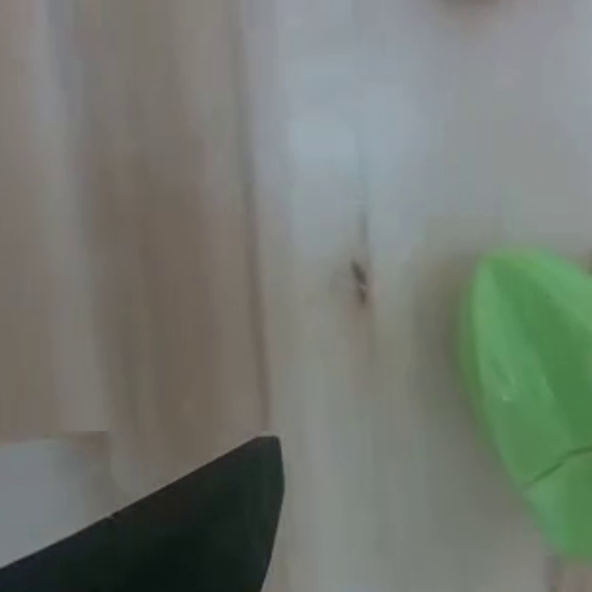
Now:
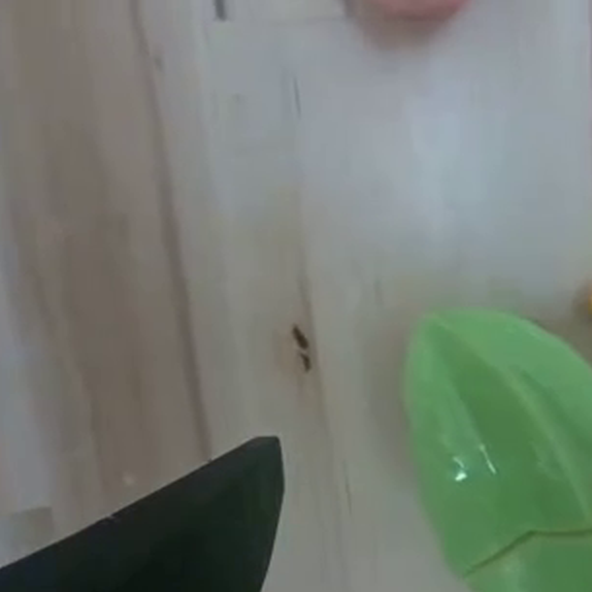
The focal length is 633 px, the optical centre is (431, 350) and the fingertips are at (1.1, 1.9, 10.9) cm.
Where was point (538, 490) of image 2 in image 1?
[590, 409]
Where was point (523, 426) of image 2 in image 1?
[576, 354]
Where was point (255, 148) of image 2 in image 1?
[324, 92]
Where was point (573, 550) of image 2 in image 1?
out of view
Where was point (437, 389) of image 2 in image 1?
[500, 320]
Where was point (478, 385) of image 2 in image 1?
[540, 317]
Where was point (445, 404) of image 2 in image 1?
[506, 334]
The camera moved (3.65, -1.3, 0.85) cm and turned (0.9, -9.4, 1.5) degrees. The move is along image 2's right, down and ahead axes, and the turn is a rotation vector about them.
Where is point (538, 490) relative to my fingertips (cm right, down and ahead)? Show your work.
Same point in image 1: (590, 409)
Lens distortion: small
Corrected for the turn = (590, 409) rotated by (-0.9, 9.4, -1.5) degrees = (708, 417)
Disparity in x = 708 - 538 = 170 px
Pixels from centre = 708 - 431 = 277 px
Depth = (focal length * move right - pixels from centre * move ahead) / disparity = (633 * 3.65 - 277 * 0.85) / 170 = (2310.45 - 235.45) / 170 = 2075 / 170 = 12.2 cm
Right of the camera = (x - centre x) * depth / focal length = (538 - 431) * 12.2 / 633 = 2.1 cm
Down from the camera = (y - centre y) * depth / focal length = (490 - 350) * 12.2 / 633 = 2.7 cm
Offset = (right, down, depth) - fingertips = (2.1, 2.7, 12.2) - (1.1, 1.9, 10.9) = (1.0, 0.8, 1.3) cm
Would closing now pinch that exact spot? maybe
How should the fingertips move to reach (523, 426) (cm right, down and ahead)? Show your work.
Same point in image 1: (576, 354)
Lens distortion: small
Corrected for the turn = (576, 354) rotated by (-0.9, 9.4, -1.5) degrees = (691, 359)
Disparity in x = 691 - 523 = 168 px
Pixels from centre = 691 - 431 = 260 px
Depth = (focal length * move right - pixels from centre * move ahead) / disparity = (633 * 3.65 - 260 * 0.85) / 168 = (2310.45 - 221) / 168 = 2089.45 / 168 = 12.4 cm
Right of the camera = (x - centre x) * depth / focal length = (523 - 431) * 12.4 / 633 = 1.8 cm
Down from the camera = (y - centre y) * depth / focal length = (426 - 350) * 12.4 / 633 = 1.5 cm
Offset = (right, down, depth) - fingertips = (1.8, 1.5, 12.4) - (1.1, 1.9, 10.9) = (0.7, -0.4, 1.5) cm
Would closing now pinch that exact spot? no
